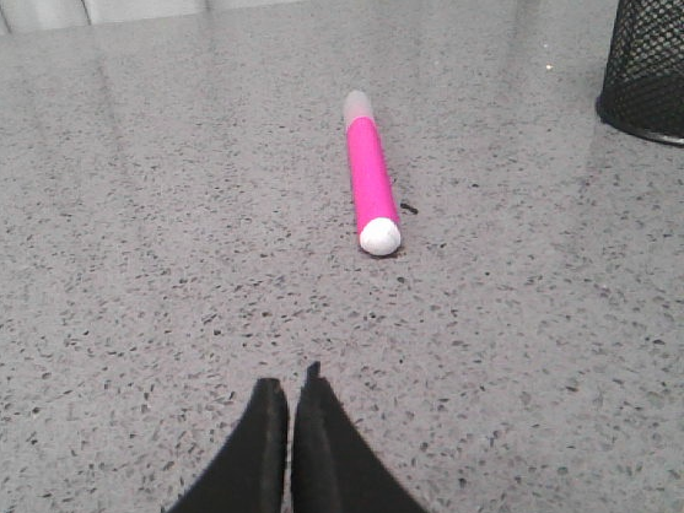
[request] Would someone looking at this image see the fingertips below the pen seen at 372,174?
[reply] Yes.
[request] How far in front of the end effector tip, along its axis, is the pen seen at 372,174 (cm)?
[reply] 15.4 centimetres more.
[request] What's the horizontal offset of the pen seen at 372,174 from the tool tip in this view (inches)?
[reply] 1.5 inches to the right, approximately.
